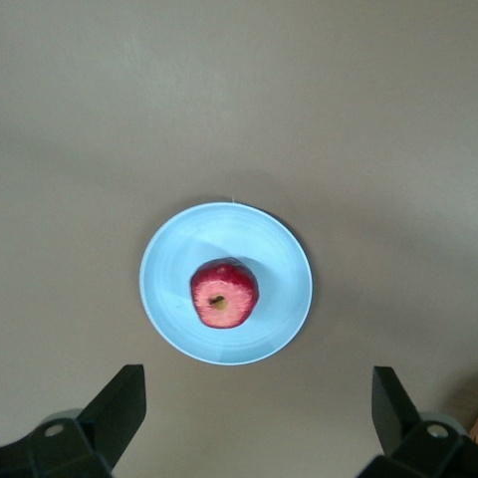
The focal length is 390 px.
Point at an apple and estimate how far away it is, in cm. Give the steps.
Location: (225, 293)
Edges: (217, 261), (233, 327)
Size in pixels = sqrt((233 - 217)**2 + (327 - 261)**2) = 68 px
Real size ~ 7.0 cm
Depth = focal length * real size / size in pixels = 390 * 7.0 / 68 = 40.1 cm
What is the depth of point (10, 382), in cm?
50.7
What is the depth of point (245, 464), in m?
0.536
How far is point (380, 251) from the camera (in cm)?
46.0
